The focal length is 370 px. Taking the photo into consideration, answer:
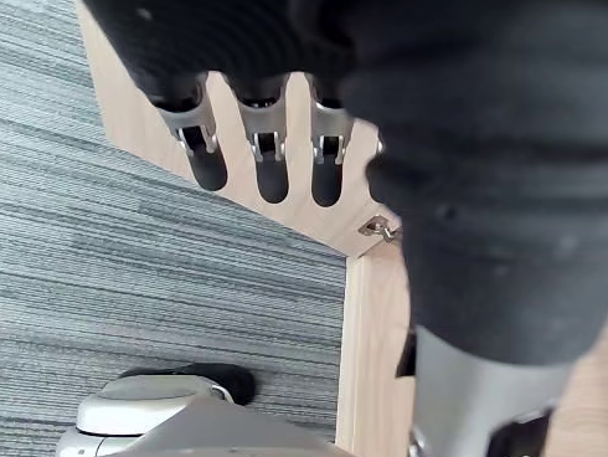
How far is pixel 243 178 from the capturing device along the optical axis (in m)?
0.559

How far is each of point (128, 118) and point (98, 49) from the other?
0.344ft

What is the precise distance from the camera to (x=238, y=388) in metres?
0.560

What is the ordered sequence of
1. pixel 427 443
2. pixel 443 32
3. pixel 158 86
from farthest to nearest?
pixel 158 86 → pixel 427 443 → pixel 443 32

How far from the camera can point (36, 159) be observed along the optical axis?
0.612 metres

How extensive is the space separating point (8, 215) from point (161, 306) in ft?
0.826

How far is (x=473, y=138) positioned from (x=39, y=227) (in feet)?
2.198

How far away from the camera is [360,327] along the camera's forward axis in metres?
0.619

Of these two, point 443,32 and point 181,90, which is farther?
point 181,90

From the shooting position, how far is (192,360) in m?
0.563

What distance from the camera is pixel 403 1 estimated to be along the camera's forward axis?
0.148 feet

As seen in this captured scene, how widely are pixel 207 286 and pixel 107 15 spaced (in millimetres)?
574

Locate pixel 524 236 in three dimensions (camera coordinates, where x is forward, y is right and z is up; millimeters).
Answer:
(42, 25, -1)

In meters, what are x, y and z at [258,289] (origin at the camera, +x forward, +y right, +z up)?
(0.638, -0.077, -0.106)

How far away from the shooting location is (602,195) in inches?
1.62

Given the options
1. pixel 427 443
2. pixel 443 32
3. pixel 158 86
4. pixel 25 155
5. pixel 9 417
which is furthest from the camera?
pixel 25 155

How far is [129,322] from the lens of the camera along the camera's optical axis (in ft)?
1.832

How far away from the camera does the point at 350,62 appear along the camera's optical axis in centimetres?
6.4

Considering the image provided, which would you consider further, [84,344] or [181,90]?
[84,344]

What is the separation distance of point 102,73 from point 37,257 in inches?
11.06

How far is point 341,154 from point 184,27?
0.355 feet

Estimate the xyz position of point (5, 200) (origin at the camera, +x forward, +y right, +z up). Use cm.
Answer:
(57.5, -43.8, 3.9)

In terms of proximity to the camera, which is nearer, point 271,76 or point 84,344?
point 271,76
